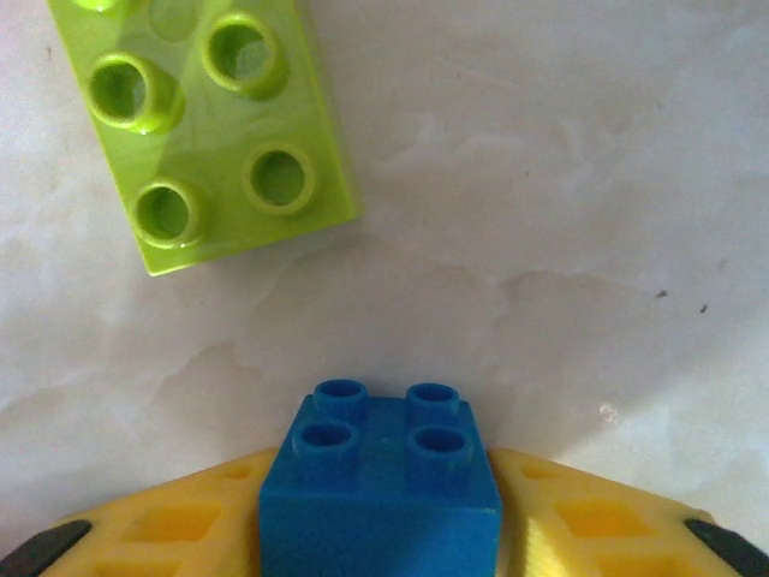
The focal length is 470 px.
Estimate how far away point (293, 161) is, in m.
0.06
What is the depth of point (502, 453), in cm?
8.6
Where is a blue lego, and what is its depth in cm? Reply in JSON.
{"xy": [380, 489], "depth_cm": 6.5}
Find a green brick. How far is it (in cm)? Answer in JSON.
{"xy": [207, 96], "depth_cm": 6.2}
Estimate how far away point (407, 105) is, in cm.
8.0
